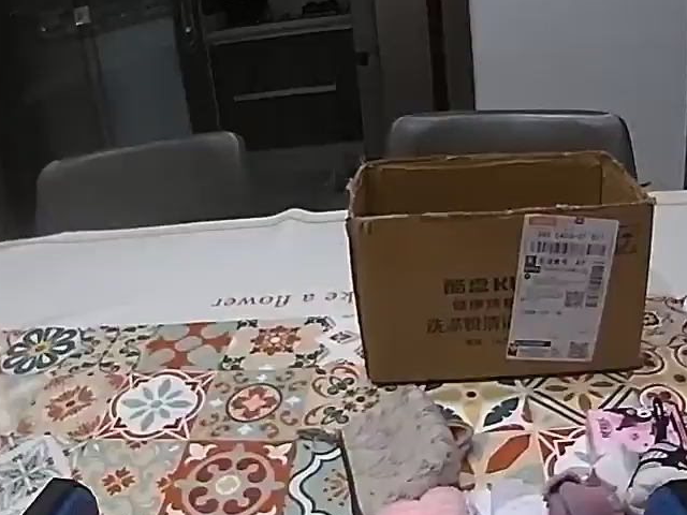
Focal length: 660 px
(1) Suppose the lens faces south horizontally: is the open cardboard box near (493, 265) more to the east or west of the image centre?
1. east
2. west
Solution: 2. west
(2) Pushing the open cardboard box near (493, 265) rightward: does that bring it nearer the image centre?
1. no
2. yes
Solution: 1. no
